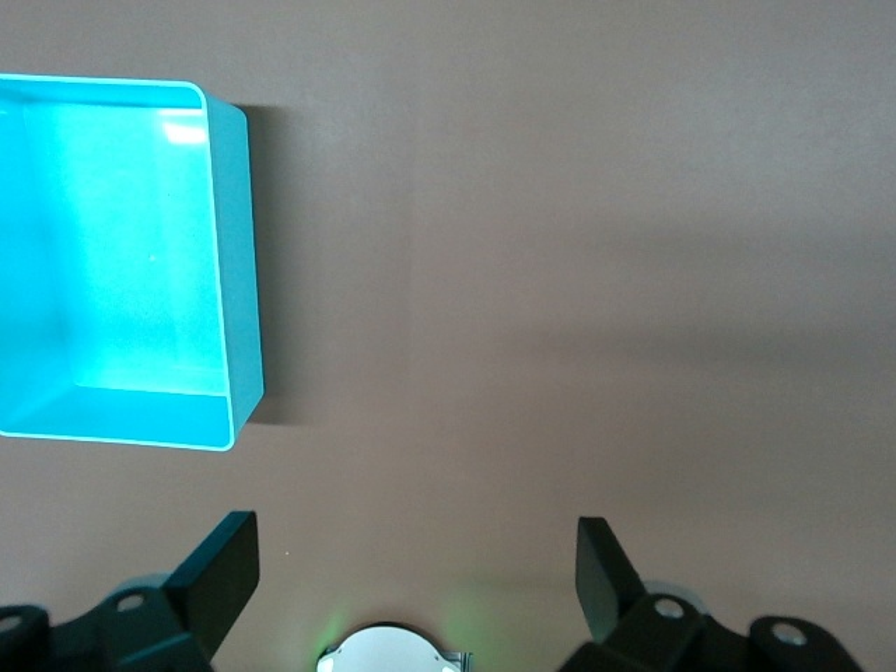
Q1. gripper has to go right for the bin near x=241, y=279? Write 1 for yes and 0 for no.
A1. 0

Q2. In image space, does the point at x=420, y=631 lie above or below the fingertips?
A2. below

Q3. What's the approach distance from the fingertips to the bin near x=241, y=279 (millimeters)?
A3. 366

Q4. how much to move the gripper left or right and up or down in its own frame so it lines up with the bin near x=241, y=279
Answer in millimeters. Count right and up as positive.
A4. [-194, 91]

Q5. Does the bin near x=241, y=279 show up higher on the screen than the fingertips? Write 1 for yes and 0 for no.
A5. 1

